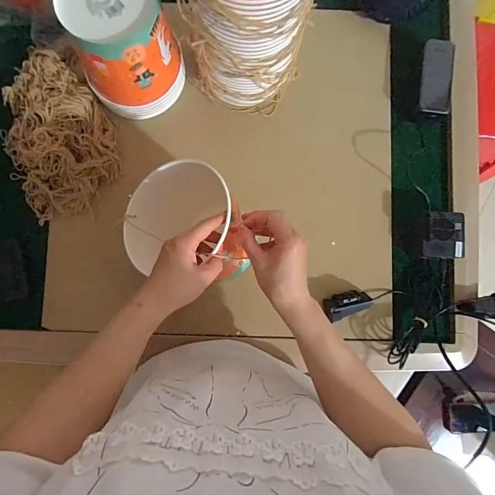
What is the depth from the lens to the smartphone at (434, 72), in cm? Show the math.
Edges: (439, 39), (433, 113)
Real span parallel to the image plane ≈ 13.2 cm
Span in pixels = √((439 − 433)² + (113 − 39)²) = 74 px
Focal length ≈ 340 px
Distance = focal length × real span ÷ span in pixels = 340 × 13.2 ÷ 74 = 60.6 cm
